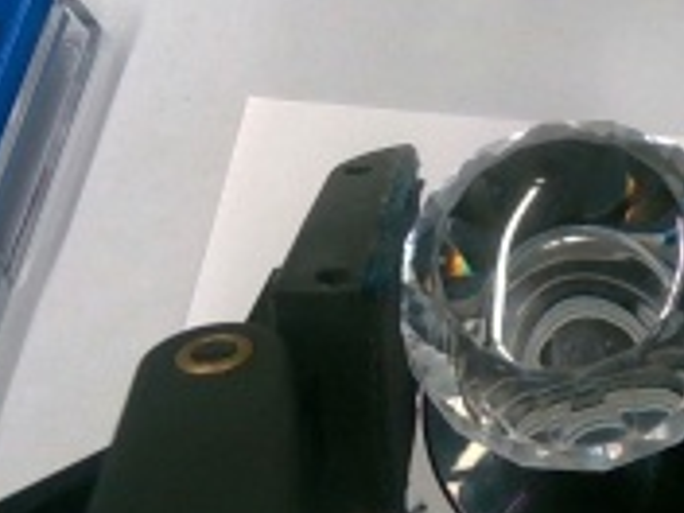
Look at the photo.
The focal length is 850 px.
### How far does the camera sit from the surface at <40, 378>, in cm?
roughly 16.4 cm

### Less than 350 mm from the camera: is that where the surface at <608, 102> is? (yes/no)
yes

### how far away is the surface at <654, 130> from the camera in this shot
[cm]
roughly 14.6 cm

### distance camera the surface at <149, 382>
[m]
roughly 0.079 m

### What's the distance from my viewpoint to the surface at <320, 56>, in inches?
roughly 6.7 in

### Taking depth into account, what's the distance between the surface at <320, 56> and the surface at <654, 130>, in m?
roughly 0.067 m

